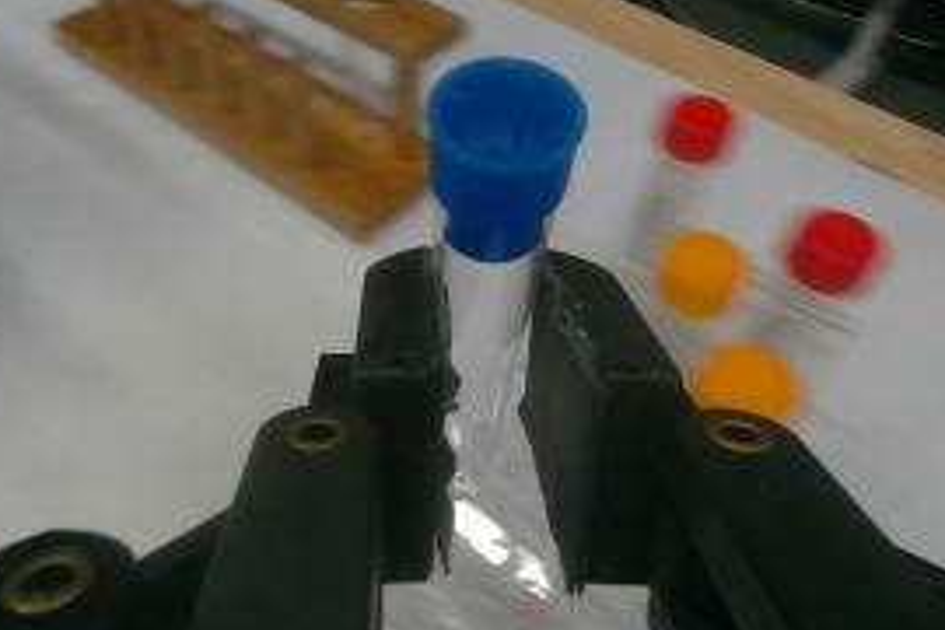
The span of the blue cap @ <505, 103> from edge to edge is 1.2 cm.
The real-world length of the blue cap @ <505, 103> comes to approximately 1.9 cm.
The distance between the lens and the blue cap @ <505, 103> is 6.8 cm.
